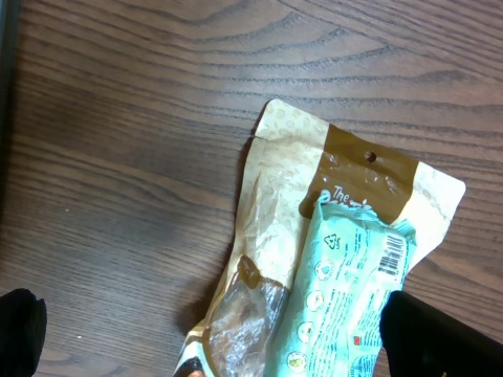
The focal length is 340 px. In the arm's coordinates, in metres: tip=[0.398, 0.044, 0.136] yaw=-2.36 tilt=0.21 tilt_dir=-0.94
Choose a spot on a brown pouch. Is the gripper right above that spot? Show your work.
Brown pouch: at (285, 199)
Where the gripper would land: (194, 186)
Gap right in the image ≈ 0.057 m
Gap up in the image ≈ -0.001 m
Image right, in the arm's axes = (cos(yaw), sin(yaw)) = (cos(-2.36), sin(-2.36)) = (-0.710, -0.704)
Image up, in the arm's axes = (-sin(yaw), cos(yaw)) = (0.704, -0.710)
Move = gap right × image right + gap up × image up = 0.057 × (-0.710, -0.704) + (-0.001) × (0.704, -0.710) = (-0.041, -0.039) m
Target = tip + move = (0.398, 0.044) + (-0.041, -0.039) = (0.357, 0.005) m
Length of the move = √((-0.041)² + (-0.039)²) = 0.057 m
Lined up (within 0.02 m)? 0.057 ≥ 0.02, so no
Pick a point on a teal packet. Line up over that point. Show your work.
Teal packet: at (347, 293)
Where the gripper would land: (194, 186)
Gap right in the image ≈ 0.092 m
Gap up in the image ≈ -0.055 m
Image right, in the arm's axes = (cos(yaw), sin(yaw)) = (cos(-2.36), sin(-2.36)) = (-0.710, -0.704)
Image up, in the arm's axes = (-sin(yaw), cos(yaw)) = (0.704, -0.710)
Move = gap right × image right + gap up × image up = 0.092 × (-0.710, -0.704) + (-0.055) × (0.704, -0.710) = (-0.104, -0.026) m
Target = tip + move = (0.398, 0.044) + (-0.104, -0.026) = (0.294, 0.018) m
Length of the move = √((-0.104)² + (-0.026)²) = 0.107 m
Already lined up (within 0.02 m)? 0.107 ≥ 0.02, so no
